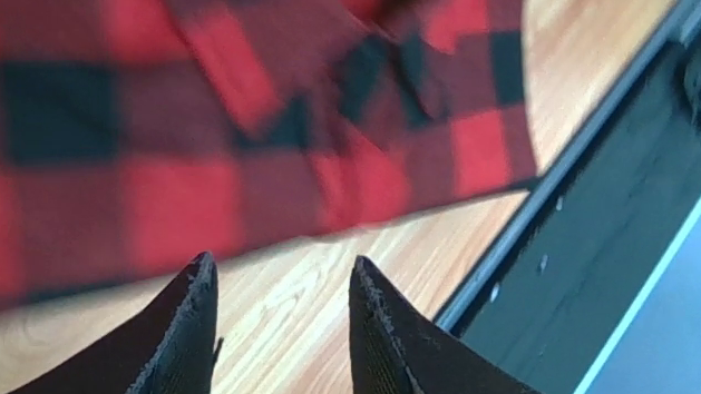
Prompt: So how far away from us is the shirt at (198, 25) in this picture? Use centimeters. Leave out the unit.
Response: 27

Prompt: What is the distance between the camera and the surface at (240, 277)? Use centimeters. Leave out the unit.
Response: 32

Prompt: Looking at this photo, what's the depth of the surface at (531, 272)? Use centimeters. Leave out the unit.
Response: 45

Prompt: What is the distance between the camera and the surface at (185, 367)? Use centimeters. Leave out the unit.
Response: 9

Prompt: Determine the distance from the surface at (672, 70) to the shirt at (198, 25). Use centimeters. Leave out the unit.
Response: 36

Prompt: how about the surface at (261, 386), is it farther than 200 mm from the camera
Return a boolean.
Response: True

